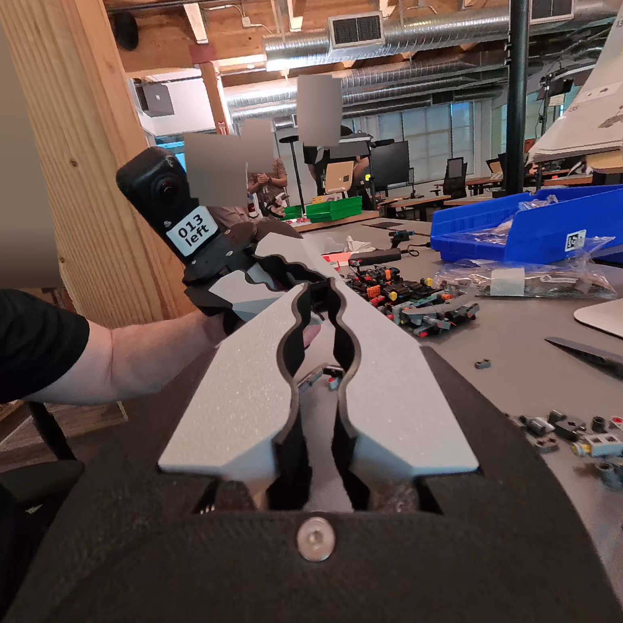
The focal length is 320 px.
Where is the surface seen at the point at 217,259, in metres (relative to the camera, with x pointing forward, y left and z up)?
(0.257, 0.073, 0.040)

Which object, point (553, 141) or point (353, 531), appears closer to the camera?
point (353, 531)

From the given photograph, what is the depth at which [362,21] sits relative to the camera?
401.8 cm

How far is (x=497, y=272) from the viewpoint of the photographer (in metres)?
0.461

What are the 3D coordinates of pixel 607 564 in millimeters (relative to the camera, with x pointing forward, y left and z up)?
(143, -135, -115)

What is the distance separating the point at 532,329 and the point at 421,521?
0.382m

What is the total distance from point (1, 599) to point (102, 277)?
48.7 cm

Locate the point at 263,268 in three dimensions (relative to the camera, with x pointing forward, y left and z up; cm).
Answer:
(24.8, 3.6, 3.2)

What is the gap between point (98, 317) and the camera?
642 mm

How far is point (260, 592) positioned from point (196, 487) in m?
0.022

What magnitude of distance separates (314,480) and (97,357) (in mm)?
329

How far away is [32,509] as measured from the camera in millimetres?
470

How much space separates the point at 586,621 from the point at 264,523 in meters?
0.047

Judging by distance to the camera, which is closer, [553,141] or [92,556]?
[92,556]

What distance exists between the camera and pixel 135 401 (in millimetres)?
675

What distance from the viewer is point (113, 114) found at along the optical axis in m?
0.548

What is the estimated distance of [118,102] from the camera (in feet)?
1.899

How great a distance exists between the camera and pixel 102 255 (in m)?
0.599

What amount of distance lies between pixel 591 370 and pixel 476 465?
0.970 ft

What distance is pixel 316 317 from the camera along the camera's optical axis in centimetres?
18.3
